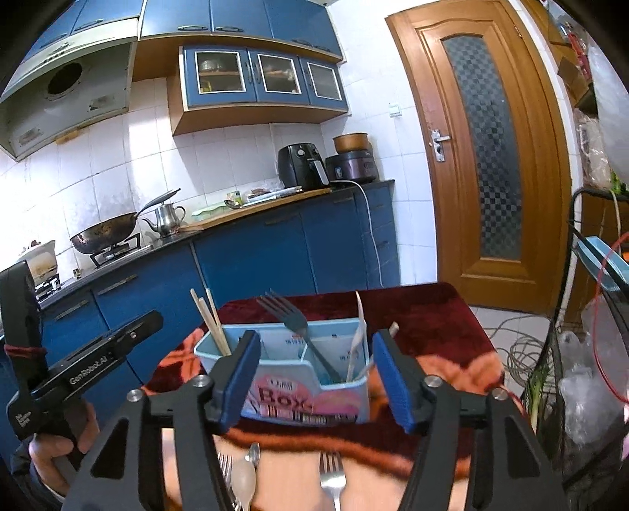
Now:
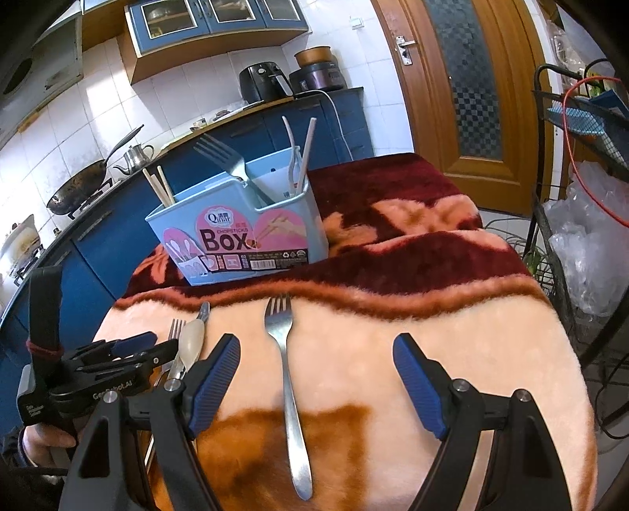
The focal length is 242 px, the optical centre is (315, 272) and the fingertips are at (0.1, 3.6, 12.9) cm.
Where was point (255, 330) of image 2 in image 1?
[309, 482]
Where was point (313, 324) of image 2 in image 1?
[361, 484]
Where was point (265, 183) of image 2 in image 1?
[324, 345]
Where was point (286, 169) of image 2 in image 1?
[349, 341]
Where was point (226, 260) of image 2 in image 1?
[278, 410]
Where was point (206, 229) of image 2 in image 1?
[265, 388]
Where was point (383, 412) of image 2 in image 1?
out of view
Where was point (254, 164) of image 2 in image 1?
[316, 327]
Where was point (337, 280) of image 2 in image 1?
[382, 447]
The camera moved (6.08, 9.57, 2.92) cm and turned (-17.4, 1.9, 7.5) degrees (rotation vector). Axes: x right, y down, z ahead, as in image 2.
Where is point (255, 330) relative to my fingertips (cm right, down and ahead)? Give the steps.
In image 1: (309, 482)
Lens distortion: too large to triangulate
Estimated depth ≈ 19.3 cm
Right of the camera ≈ -5.0 cm
Down from the camera ≈ 4.8 cm
From the fingertips = (right, down, depth) - fingertips = (-5.0, 4.8, 19.3) - (0.1, 3.6, 12.9) = (-5.1, 1.2, 6.4) cm
Between the fingers? no
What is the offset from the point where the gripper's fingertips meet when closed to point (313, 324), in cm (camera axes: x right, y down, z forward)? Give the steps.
In image 1: (361, 484)
Lens distortion: too large to triangulate
Estimated depth ≈ 18.0 cm
Right of the camera = (x - centre x) × depth / focal length = (313 - 315) × 18.0 / 242 = -0.1 cm
Down from the camera = (y - centre y) × depth / focal length = (324 - 272) × 18.0 / 242 = 3.9 cm
From the fingertips = (right, down, depth) - fingertips = (-0.1, 3.9, 18.0) - (0.1, 3.6, 12.9) = (-0.2, 0.3, 5.1) cm
Between the fingers? no
